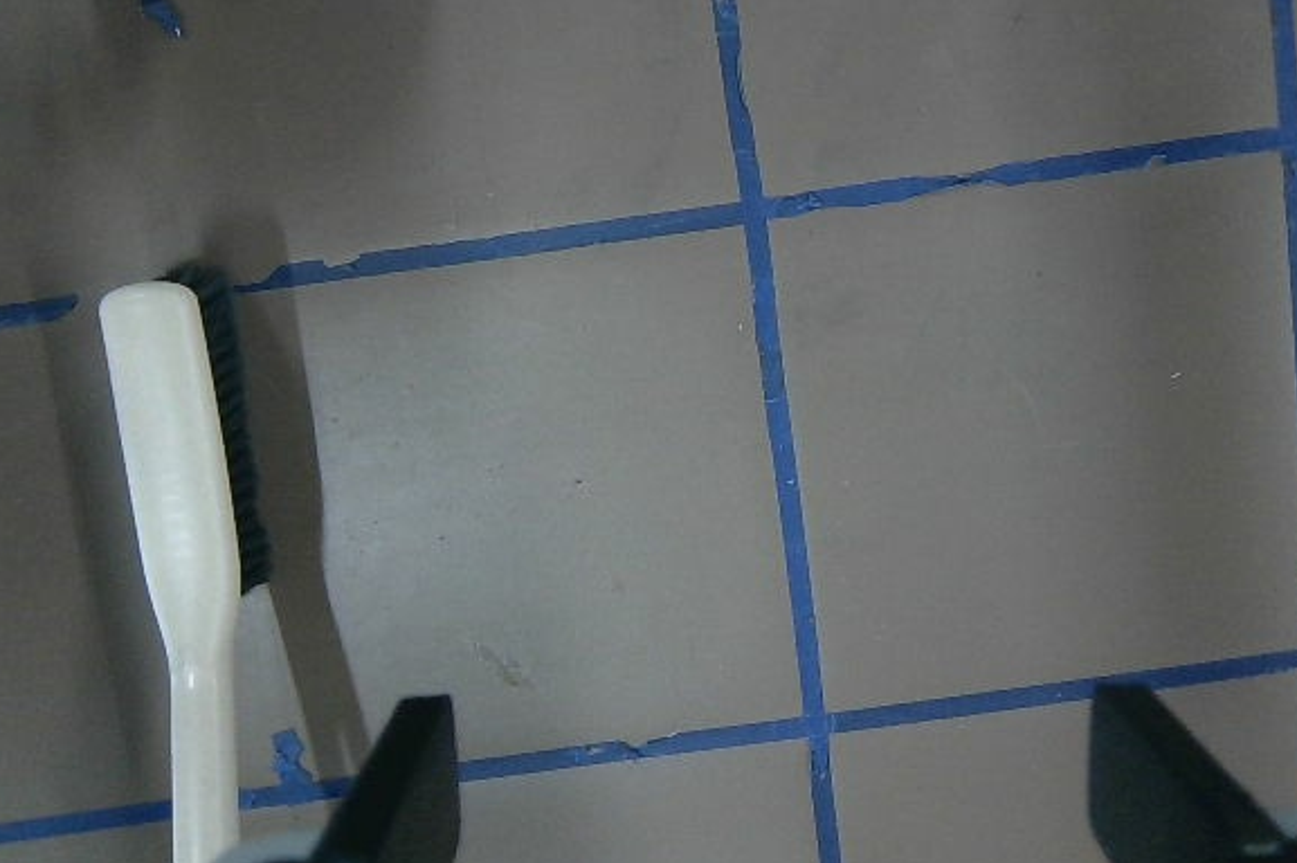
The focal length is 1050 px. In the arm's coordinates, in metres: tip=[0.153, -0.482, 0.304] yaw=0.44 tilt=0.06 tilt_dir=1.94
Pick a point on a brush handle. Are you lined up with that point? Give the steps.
Brush handle: at (160, 380)
Where the gripper would land: (715, 433)
Offset right in the image: about -0.219 m
Offset up in the image: about 0.035 m
Image right, in the arm's axes = (cos(yaw), sin(yaw)) = (cos(0.44), sin(0.44)) = (0.905, 0.426)
Image up, in the arm's axes = (-sin(yaw), cos(yaw)) = (-0.426, 0.905)
Move = offset right * image right + offset up * image up = -0.219 * (0.905, 0.426) + 0.035 * (-0.426, 0.905) = (-0.213, -0.062) m
Target = tip + move = (0.153, -0.482) + (-0.213, -0.062) = (-0.060, -0.544) m
Distance to move = sqrt((-0.213)^2 + (-0.062)^2) = 0.222 m
Lined up (within 0.02 m)? 0.222 >= 0.02, so no
